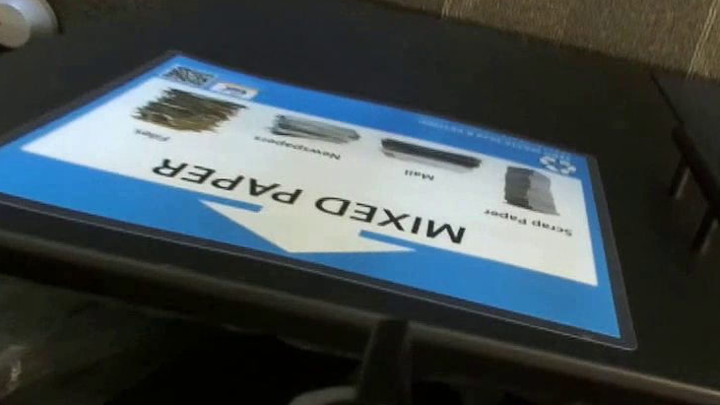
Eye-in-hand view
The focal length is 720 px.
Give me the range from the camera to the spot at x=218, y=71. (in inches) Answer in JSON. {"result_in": 19.4}
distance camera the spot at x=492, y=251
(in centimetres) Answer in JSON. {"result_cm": 32.6}
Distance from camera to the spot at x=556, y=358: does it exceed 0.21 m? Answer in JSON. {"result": true}
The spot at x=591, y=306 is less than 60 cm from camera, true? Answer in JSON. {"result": true}
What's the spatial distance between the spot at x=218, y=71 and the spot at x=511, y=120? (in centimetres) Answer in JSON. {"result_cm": 20.1}
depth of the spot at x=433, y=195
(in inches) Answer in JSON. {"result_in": 14.6}
